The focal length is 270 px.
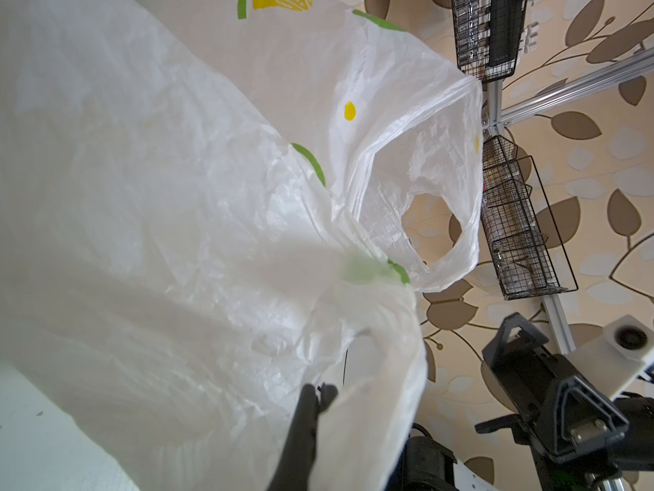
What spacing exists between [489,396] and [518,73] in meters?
0.786

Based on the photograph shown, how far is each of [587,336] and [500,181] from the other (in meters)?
0.399

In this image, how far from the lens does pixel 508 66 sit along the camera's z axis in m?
0.477

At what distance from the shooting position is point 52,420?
177 mm

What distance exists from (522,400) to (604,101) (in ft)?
2.841

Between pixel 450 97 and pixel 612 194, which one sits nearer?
pixel 450 97

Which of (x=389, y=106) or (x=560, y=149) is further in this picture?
(x=560, y=149)

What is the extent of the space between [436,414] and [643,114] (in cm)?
89.1

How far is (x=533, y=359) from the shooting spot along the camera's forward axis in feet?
1.000

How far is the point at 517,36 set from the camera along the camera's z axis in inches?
17.10

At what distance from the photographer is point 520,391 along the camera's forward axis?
0.289 meters

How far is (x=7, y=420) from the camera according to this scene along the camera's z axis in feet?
0.529

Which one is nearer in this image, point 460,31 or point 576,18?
point 460,31

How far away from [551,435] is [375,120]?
0.943 feet

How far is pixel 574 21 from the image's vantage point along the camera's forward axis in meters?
0.608

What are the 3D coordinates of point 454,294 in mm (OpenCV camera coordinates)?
(372, 134, 811)

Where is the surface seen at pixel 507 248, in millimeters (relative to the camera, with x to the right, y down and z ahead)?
(453, 7, 696)

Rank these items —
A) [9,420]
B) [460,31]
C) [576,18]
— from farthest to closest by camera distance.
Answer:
[576,18], [460,31], [9,420]

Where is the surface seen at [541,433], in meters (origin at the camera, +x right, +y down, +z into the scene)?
(0.193, 0.157, 0.249)

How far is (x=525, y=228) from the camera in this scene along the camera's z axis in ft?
2.281

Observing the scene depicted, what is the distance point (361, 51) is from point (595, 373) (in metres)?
0.349

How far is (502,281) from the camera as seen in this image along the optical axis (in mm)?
680

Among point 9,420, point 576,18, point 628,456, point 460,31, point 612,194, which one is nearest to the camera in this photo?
point 9,420
